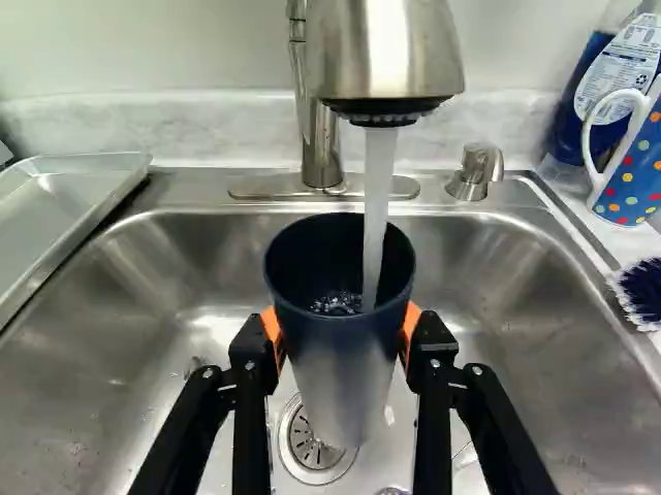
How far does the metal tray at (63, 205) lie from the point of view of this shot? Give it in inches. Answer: About 12.7 inches.
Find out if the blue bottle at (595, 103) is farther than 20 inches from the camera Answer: No.
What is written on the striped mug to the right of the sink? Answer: The mug has polka dots, not stripes.
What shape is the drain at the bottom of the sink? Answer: Round.
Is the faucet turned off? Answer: No, water is running.
